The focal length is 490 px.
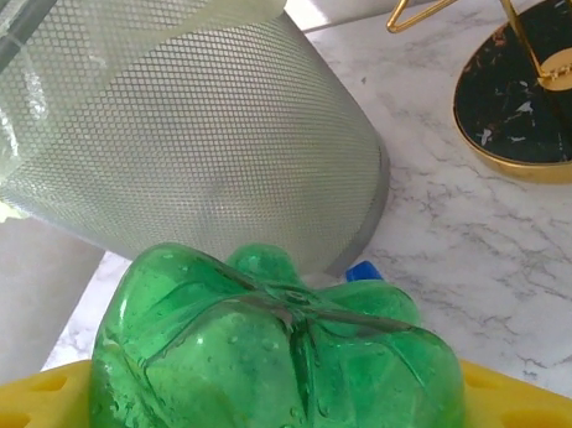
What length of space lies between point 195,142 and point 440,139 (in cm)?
21.7

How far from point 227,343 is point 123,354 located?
0.018 m

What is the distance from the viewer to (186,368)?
7.2 cm

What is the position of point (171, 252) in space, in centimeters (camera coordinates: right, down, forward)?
(-2.0, 0.7, 8.5)

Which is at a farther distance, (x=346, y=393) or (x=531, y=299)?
(x=531, y=299)

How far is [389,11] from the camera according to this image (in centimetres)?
53.1

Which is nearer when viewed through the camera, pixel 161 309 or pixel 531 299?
pixel 161 309

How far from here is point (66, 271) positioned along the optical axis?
69.7cm

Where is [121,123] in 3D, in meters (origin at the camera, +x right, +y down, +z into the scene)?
(-0.083, -0.046, 0.241)

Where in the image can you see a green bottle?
(276,381)

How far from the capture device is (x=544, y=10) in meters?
0.365

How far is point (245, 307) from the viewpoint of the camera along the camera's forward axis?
7.4 centimetres

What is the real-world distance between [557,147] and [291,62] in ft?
0.571

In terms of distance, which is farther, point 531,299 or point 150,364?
point 531,299

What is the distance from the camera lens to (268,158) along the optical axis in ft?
0.993

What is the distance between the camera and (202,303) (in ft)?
0.262

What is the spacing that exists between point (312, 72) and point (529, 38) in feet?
0.543

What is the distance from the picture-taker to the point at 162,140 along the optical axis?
25.8cm
